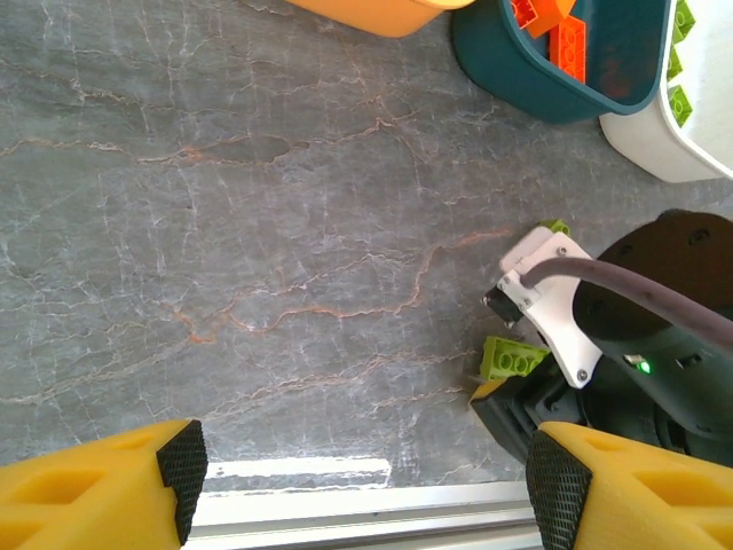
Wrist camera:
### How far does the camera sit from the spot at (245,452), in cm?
25.6

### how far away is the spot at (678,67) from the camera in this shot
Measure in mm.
420

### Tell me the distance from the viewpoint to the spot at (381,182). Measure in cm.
30.1

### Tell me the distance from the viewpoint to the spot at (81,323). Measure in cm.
22.2

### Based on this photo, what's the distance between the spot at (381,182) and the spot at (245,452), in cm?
18.7

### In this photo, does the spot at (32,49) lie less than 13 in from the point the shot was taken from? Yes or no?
Yes.

